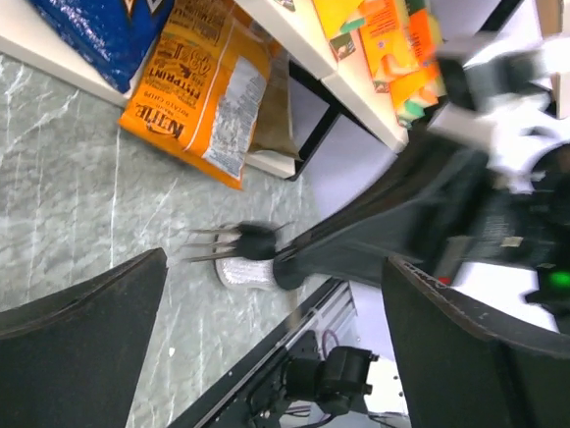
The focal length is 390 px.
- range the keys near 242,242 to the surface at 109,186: 24.4 centimeters.
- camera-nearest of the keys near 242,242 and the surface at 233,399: The keys near 242,242.
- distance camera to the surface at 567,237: 27.1 centimeters.
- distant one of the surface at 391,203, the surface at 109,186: The surface at 109,186.
